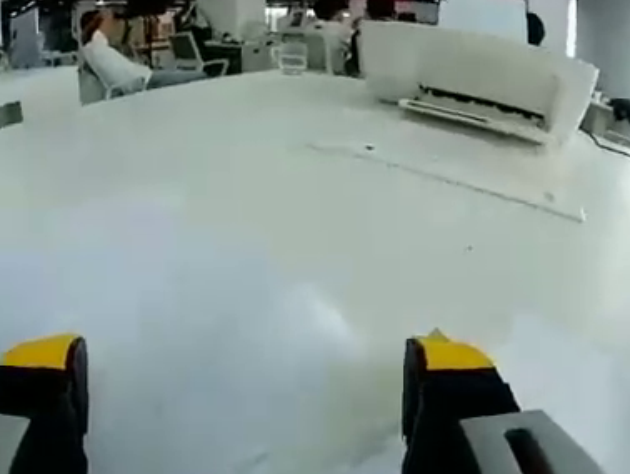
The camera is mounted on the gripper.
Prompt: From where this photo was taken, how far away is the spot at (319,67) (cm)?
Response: 226.7 cm

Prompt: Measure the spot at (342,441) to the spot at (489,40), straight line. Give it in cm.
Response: 57.0 cm

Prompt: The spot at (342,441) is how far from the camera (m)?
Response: 0.103 m

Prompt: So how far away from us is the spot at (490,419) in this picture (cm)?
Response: 7.2 cm

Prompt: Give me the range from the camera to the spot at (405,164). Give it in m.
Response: 0.329 m

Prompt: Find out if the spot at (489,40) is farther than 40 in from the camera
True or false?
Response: False

